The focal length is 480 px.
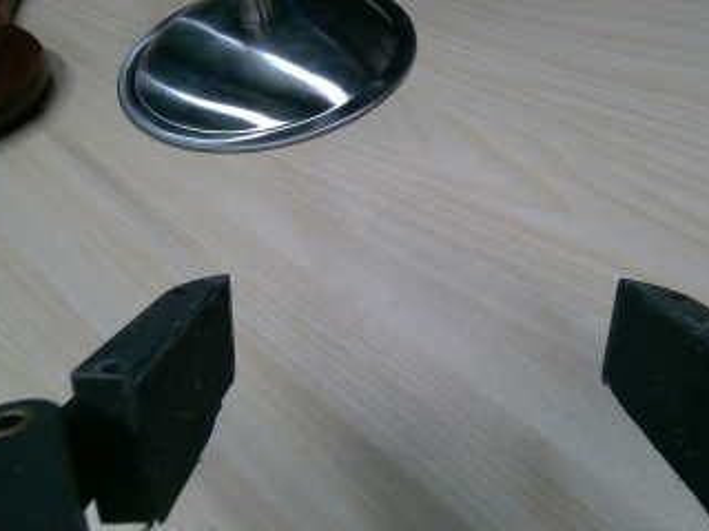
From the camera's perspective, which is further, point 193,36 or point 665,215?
point 193,36

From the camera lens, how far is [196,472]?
129 millimetres

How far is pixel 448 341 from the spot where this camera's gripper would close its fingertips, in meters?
0.036

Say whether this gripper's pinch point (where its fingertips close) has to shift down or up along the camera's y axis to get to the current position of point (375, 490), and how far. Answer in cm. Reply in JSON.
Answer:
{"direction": "down", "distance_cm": 4.8}

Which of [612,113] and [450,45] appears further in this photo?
[450,45]

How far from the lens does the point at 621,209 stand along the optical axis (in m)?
0.162

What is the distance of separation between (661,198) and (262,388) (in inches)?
5.81

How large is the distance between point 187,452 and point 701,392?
7.9cm

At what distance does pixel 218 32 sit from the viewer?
9.22 inches

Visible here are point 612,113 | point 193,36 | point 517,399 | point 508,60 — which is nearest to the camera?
point 517,399

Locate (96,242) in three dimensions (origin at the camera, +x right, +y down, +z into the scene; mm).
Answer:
(-96, -9, 182)

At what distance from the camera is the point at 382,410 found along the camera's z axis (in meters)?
0.133

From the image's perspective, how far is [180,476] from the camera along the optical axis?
0.076m

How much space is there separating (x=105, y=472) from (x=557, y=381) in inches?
4.38

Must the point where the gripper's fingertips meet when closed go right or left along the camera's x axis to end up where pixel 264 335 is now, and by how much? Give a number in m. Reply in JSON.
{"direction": "left", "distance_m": 0.041}

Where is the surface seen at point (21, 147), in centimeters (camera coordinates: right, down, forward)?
(-15.1, -5.4, 22.2)

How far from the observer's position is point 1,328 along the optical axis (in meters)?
0.165

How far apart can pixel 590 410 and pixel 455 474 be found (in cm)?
4.0

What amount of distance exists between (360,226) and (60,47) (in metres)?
0.219

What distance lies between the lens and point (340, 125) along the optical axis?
8.05 inches

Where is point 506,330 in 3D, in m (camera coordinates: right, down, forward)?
(0.045, 0.019, 0.142)

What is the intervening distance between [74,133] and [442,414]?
0.204 m

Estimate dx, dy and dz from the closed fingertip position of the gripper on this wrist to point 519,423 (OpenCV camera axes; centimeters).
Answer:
(3.1, 3.3, 1.4)

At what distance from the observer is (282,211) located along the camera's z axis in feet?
0.592

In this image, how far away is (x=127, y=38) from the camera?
0.874ft

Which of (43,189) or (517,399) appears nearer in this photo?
(517,399)

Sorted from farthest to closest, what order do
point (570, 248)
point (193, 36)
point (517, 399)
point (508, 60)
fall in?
point (193, 36) > point (508, 60) > point (570, 248) > point (517, 399)
